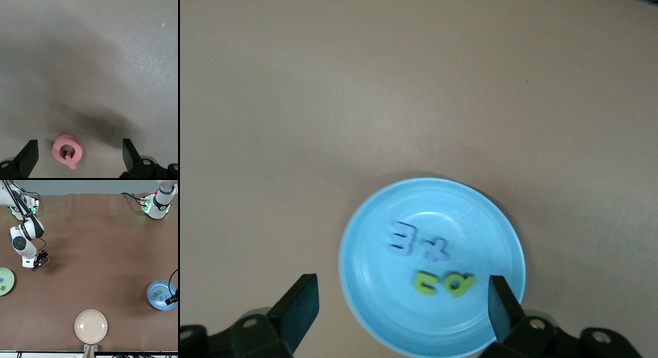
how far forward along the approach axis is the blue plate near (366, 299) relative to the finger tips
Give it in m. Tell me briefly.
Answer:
Still 0.162 m.
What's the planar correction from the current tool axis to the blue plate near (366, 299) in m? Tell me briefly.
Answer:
Adjust 0.053 m to the left and 0.087 m down.
